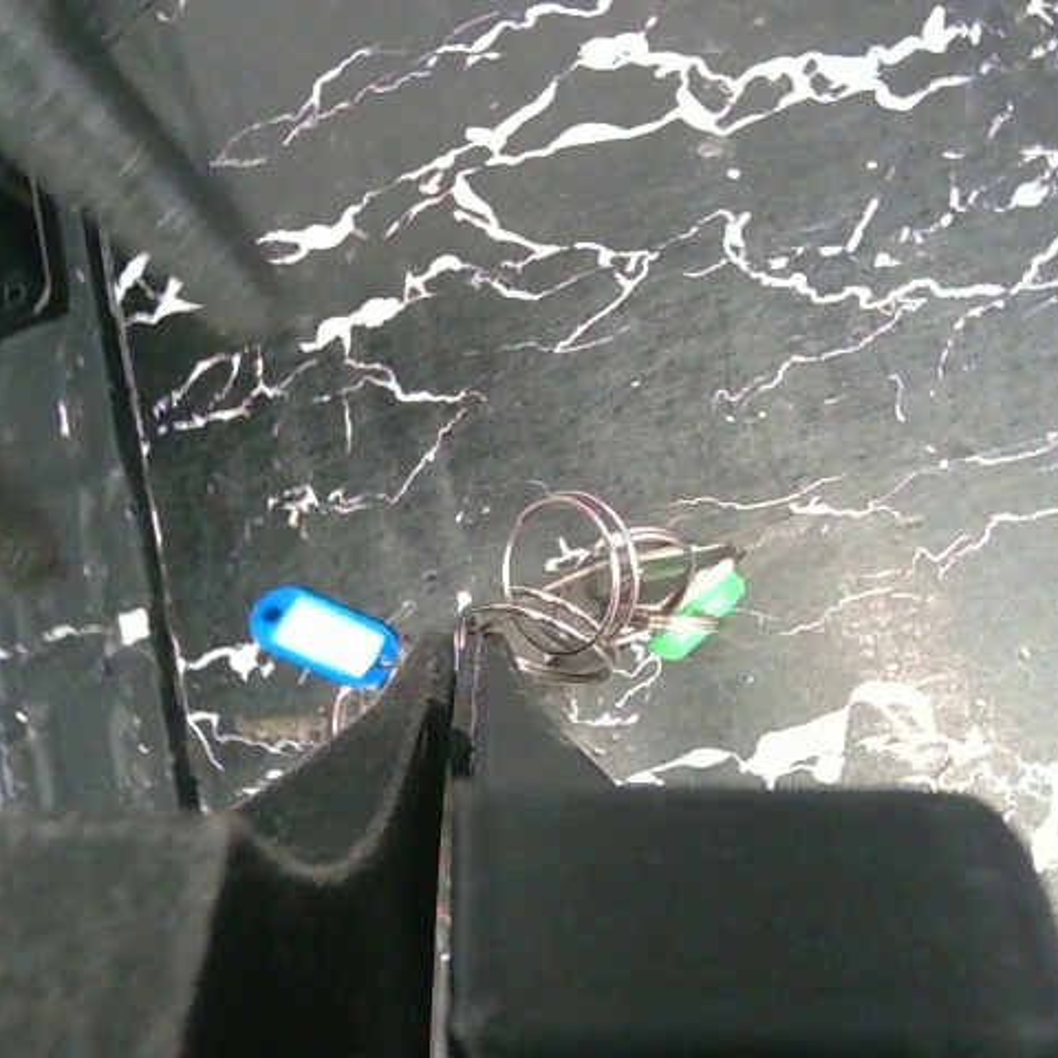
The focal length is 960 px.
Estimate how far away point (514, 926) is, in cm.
3.1
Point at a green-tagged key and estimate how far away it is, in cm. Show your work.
Position in the image: (717, 585)
Opposite edges: (667, 659), (732, 565)
Span in pixels = √((732 − 667)² + (659 − 565)²) = 114 px
Physical span ≈ 3.2 cm
Distance = focal length × physical span ÷ span in pixels = 960 × 3.2 ÷ 114 = 26.9 cm
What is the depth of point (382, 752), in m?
0.09
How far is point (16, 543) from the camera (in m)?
0.11
